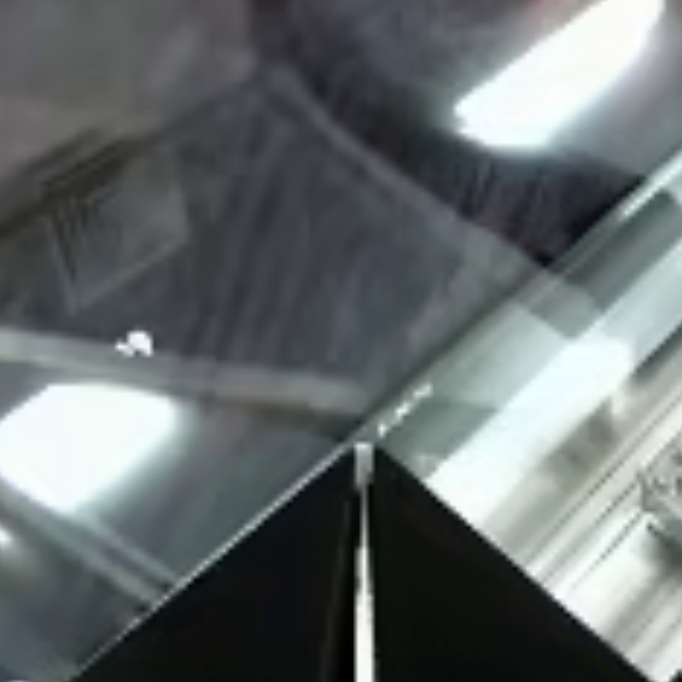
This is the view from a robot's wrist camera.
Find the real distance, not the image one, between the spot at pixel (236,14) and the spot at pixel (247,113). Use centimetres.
3.0 centimetres
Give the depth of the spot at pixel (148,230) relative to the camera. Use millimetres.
373 millimetres
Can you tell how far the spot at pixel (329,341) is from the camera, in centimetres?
45.5 centimetres
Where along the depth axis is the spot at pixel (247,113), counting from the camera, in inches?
15.1 inches
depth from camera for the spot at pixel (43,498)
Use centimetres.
38.3 centimetres
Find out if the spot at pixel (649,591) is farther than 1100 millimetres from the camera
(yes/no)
no
